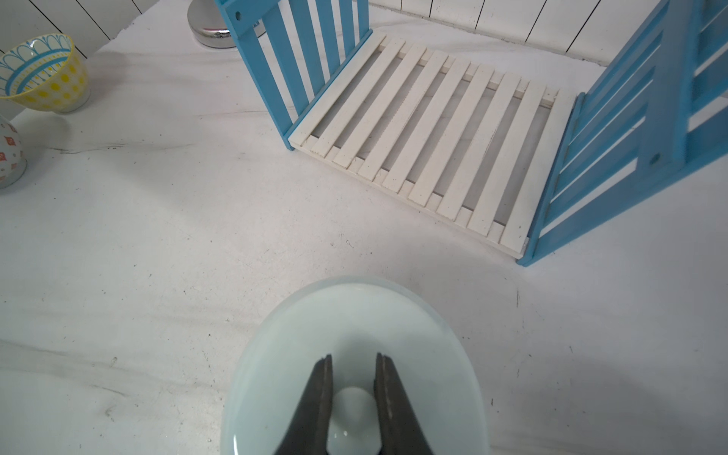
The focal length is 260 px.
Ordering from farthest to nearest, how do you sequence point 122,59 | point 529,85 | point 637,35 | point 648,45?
1. point 122,59
2. point 529,85
3. point 637,35
4. point 648,45

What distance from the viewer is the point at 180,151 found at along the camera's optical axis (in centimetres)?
33.7

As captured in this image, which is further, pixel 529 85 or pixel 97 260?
pixel 529 85

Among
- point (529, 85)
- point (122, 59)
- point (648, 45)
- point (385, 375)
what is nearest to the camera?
point (385, 375)

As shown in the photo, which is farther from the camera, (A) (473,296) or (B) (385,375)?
(A) (473,296)

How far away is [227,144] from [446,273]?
0.307 meters

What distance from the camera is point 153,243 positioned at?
0.940ft

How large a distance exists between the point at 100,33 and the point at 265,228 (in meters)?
0.548

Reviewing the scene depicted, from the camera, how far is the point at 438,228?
0.268m

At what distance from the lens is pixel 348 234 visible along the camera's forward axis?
272 mm

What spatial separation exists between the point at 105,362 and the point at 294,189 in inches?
9.37

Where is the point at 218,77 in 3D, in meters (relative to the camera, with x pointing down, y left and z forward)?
(-0.215, 0.208, 0.391)

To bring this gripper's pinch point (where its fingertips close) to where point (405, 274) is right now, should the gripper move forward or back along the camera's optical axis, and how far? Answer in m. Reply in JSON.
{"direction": "forward", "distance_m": 0.156}

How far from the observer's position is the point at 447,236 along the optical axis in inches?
10.39

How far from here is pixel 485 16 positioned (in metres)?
0.393

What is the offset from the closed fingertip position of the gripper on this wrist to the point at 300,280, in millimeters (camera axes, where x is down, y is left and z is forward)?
(-1, 55, 161)

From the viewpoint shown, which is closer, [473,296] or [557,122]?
[473,296]

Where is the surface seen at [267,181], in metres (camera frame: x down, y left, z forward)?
(-0.052, 0.105, 0.308)

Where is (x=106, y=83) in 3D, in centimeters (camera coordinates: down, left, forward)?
(-21.5, 39.7, 40.6)

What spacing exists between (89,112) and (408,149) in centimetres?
47.6

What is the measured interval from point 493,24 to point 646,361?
17.30 inches

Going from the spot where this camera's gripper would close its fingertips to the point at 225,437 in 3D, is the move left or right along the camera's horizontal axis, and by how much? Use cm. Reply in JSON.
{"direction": "left", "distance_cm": 4.7}

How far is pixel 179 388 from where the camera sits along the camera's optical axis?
227mm

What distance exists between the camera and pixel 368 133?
0.307m

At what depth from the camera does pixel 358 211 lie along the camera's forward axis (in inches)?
11.14

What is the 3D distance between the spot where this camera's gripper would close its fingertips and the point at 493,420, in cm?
17.8

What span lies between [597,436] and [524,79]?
345 millimetres
